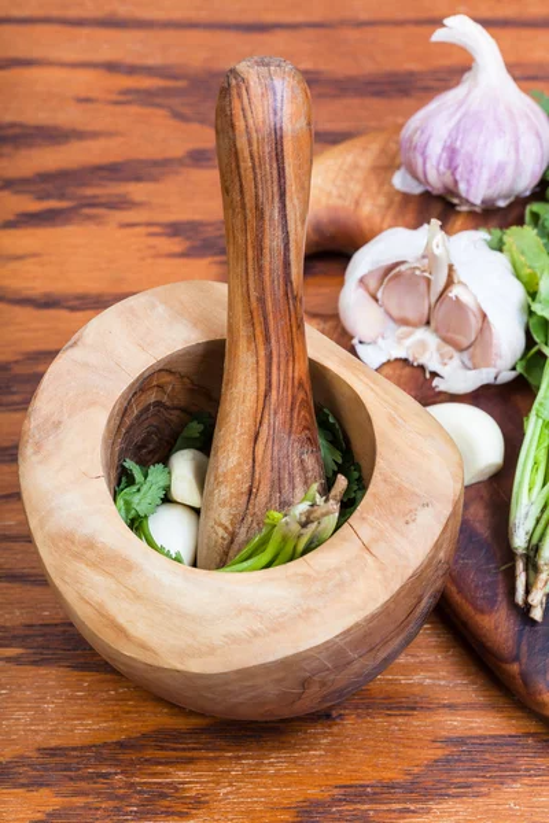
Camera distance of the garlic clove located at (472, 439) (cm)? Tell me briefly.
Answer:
Maybe 51.2 centimeters.
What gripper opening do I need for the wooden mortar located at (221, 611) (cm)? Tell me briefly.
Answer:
I'd estimate 11.6 centimeters.
